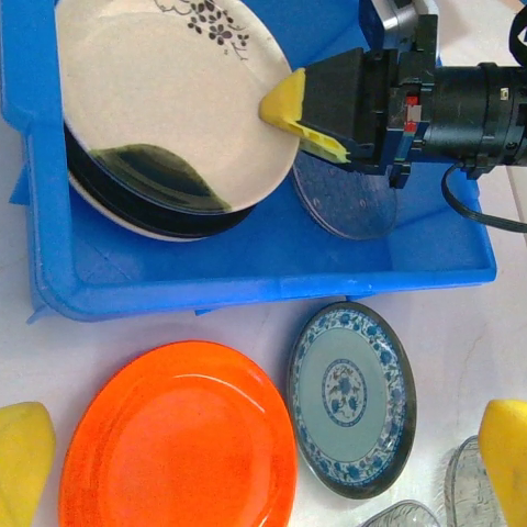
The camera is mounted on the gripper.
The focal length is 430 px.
1. Determine if the end effector, advanced 40 centimetres along its pointing direction, would still be short of the blue-white patterned plate @ (352, 395). Return a boolean.
False
2. What's the image-vertical offset of the beige plate @ (170, 110) from the gripper's line in the wrist camera, in centimetres? Roughly is fine. Tell me briefly.
Just 4 centimetres up.
3. Is the orange plate @ (181, 438) left or right of the gripper, and by how much, in centimetres? Roughly is fine. Answer in a sentence.
It comes to 5 centimetres to the left.
4. In this image, is the bin @ (270, 286) less than 6 centimetres from the tips of the fingers? Return a boolean.
False
5. Along the approach vector, what's the offset from the TCP to the black plate @ (152, 211), in centimetres? Roughly is fine. Tell me briefly.
The black plate @ (152, 211): 16 centimetres.
6. Based on the wrist camera, what up or down move of the end effector aligns it with the orange plate @ (181, 438), in centimetres? Roughly is fine. Answer in a sentence.
Shift 13 centimetres down to line up.
